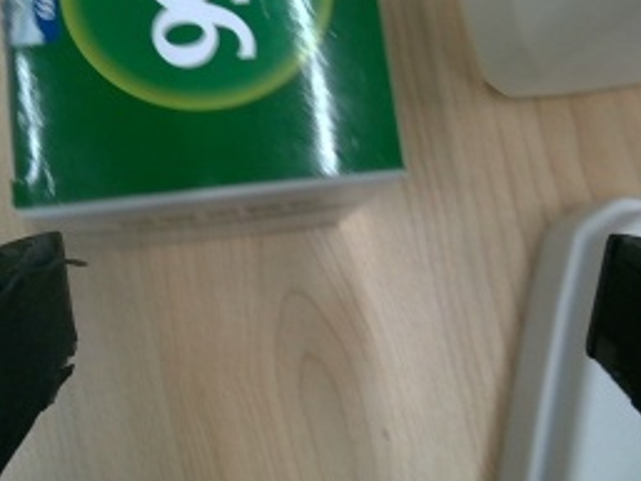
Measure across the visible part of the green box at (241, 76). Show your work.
Physical span ≈ 7.5 cm
Endpoints: (11, 76), (387, 76)
Apparent span = 387 - 11 = 376 px
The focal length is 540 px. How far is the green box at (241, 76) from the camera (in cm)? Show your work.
Distance = focal length · physical span / apparent span = 540 · 7.5 / 376 = 10.8 cm
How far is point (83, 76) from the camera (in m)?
0.107
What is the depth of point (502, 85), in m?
0.185
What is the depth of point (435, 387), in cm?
17.6
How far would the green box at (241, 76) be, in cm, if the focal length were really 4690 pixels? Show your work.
Distance = focal length · physical span / apparent span = 4690 · 7.5 / 376 = 93.6 cm
